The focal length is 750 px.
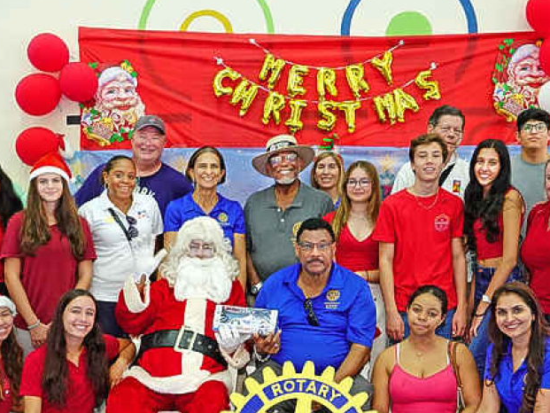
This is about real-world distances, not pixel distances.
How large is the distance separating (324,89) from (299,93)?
0.57ft

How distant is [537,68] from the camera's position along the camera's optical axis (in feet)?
17.1

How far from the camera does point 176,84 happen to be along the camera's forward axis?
5.25 metres

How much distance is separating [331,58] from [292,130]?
1.85 feet

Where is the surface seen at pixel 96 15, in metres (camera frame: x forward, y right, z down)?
(5.32, -1.21, -1.30)

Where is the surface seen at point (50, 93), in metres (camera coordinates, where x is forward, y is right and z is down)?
(5.08, -1.47, -0.73)

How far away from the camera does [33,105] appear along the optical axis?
5063 mm

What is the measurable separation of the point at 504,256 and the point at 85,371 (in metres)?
2.16

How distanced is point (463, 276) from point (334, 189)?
3.34ft

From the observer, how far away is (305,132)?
17.4 feet

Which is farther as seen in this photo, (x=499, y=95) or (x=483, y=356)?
(x=499, y=95)

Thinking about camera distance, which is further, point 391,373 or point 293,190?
point 293,190

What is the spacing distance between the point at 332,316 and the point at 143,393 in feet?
3.25

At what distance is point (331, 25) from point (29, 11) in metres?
2.07

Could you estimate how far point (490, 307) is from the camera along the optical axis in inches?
149

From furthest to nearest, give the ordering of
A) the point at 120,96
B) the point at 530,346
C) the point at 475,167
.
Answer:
the point at 120,96
the point at 475,167
the point at 530,346

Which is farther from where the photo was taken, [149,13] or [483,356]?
[149,13]

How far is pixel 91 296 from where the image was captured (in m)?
3.62

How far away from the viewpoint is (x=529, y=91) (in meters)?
5.21

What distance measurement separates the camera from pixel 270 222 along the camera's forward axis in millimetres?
4205

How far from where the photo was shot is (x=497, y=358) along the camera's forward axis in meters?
3.37

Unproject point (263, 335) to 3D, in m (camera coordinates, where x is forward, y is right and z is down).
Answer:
(3.63, -0.06, 0.63)

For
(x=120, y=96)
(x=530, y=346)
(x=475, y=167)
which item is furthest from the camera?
(x=120, y=96)
